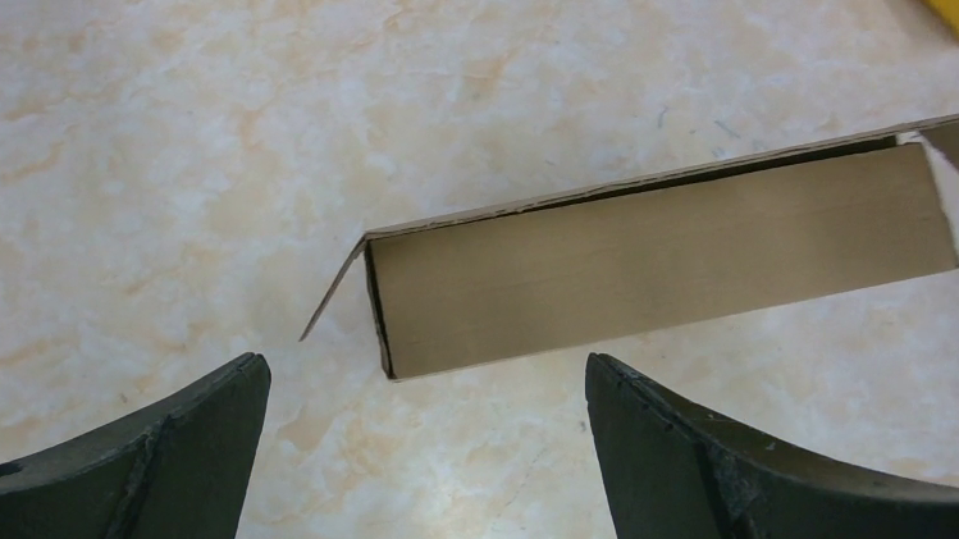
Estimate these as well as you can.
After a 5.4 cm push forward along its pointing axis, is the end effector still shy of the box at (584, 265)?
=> Yes
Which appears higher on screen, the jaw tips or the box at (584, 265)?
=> The box at (584, 265)
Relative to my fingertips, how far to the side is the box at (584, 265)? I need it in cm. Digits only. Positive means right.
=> 6.8
